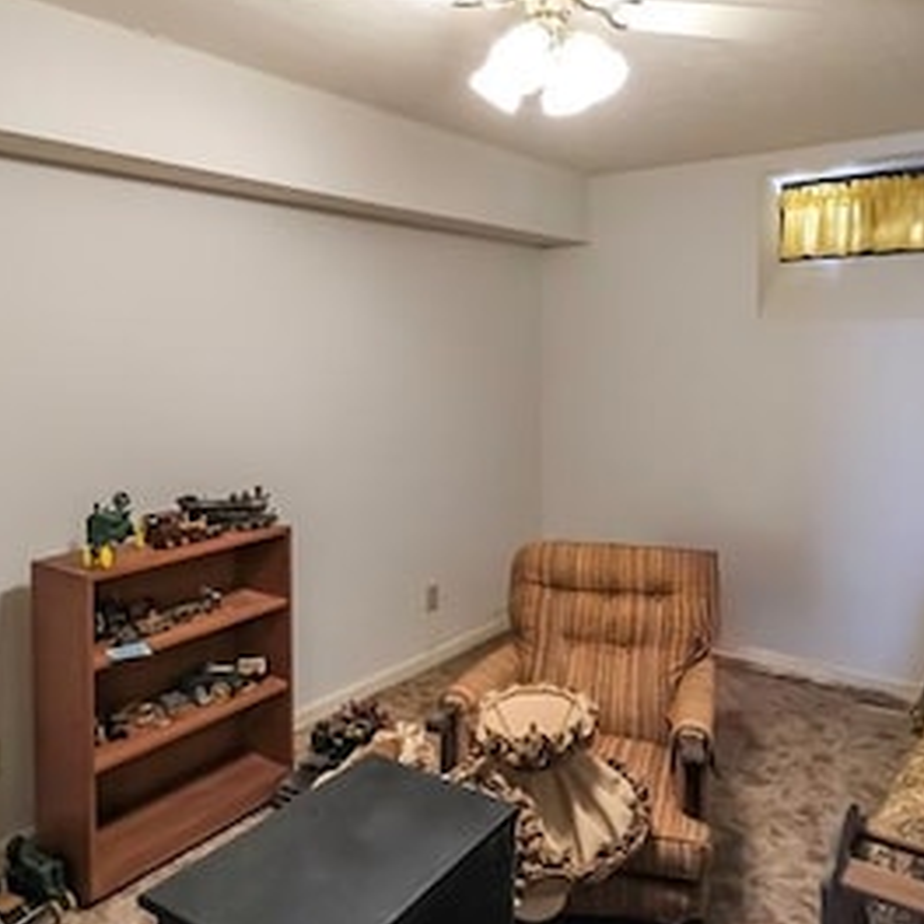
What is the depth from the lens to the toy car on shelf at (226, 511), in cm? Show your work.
Opposite edges: (181, 514), (271, 502)
Real span across the line of sight: about 30.5 cm
Span in pixels = sqrt((271 - 181)^2 + (514 - 502)^2) = 91 px
Focal length: about 840 px
Distance = focal length * real span / span in pixels = 840 * 30.5 / 91 = 281.5 cm
